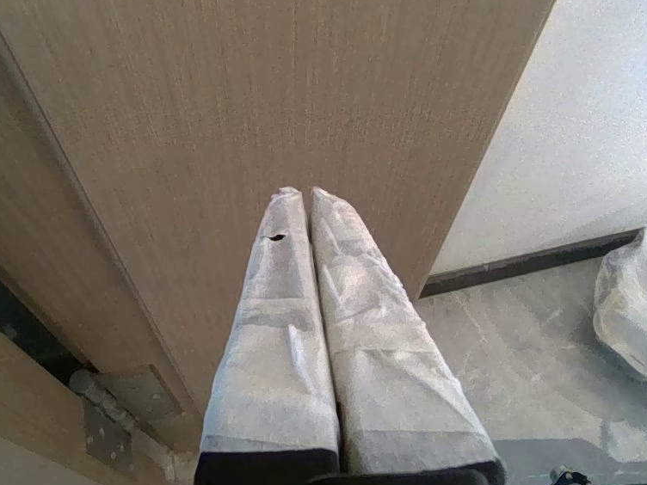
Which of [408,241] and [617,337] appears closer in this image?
[408,241]

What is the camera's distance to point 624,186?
0.735 meters

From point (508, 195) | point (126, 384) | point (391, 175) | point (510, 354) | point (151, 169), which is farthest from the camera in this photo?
point (510, 354)

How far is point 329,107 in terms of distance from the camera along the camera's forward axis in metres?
0.213

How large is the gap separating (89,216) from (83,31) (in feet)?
0.317

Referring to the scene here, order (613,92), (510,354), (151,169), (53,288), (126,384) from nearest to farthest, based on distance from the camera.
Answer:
(151,169), (53,288), (126,384), (613,92), (510,354)

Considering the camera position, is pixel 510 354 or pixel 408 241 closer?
pixel 408 241

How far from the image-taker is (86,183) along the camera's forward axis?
214 mm

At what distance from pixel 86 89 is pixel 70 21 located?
2.6cm

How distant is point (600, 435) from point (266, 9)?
75.6 centimetres

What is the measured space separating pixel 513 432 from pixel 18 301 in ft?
2.094

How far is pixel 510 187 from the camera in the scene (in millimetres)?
654

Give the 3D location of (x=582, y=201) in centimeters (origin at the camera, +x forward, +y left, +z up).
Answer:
(74.0, -31.7, 5.1)

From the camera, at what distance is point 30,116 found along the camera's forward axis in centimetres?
19.9

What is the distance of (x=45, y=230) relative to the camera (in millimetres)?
262

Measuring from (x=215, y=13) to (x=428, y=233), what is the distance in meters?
0.192

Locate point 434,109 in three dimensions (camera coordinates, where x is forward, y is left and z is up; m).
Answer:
(0.231, -0.043, 0.053)

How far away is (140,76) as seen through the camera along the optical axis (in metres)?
0.178

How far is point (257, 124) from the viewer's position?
0.692 ft

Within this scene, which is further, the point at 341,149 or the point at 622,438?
the point at 622,438

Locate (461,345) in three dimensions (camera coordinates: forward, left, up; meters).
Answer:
(0.805, -0.187, -0.142)

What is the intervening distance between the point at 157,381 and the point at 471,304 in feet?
1.652

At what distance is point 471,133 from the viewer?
0.826 ft
